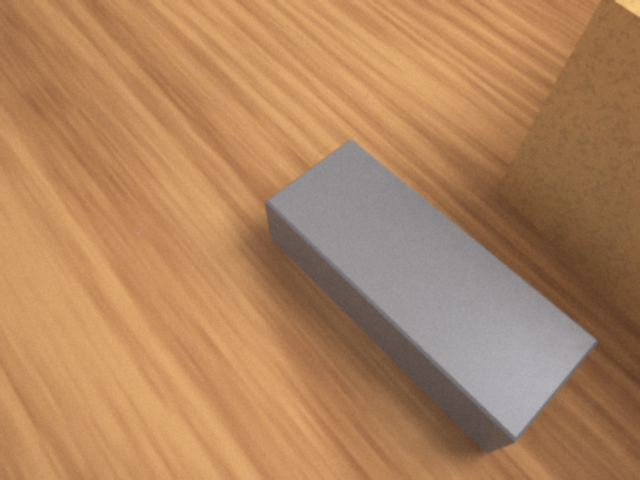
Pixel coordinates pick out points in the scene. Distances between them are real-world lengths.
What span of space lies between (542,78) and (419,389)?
22.0 cm

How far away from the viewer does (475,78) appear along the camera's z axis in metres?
0.33

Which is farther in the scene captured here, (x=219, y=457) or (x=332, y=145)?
(x=332, y=145)

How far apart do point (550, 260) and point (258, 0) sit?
0.26 meters

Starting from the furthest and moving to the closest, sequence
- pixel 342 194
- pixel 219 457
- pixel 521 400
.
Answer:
pixel 342 194 → pixel 219 457 → pixel 521 400

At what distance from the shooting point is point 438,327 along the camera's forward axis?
206 mm

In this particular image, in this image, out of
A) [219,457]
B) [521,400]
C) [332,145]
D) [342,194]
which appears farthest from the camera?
[332,145]

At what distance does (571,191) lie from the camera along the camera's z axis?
0.24 meters

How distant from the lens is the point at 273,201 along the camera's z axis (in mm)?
234

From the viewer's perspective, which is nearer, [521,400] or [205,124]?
[521,400]

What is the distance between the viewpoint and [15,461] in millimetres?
213

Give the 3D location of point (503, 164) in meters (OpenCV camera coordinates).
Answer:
(0.106, -0.043, 0.292)

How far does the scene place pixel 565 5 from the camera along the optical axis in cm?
36.2

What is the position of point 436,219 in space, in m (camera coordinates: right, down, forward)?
(0.053, -0.009, 0.231)

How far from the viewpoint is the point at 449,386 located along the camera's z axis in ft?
0.66

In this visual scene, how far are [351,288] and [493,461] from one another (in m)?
0.10

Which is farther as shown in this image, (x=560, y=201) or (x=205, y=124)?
(x=205, y=124)

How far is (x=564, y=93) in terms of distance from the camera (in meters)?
0.21

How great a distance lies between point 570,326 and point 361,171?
4.44 inches

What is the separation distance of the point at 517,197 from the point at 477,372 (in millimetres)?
115

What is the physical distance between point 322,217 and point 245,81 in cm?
13.7

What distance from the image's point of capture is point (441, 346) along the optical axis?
0.662 ft

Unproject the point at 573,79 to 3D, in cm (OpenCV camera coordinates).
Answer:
(10.3, -6.6, 20.7)
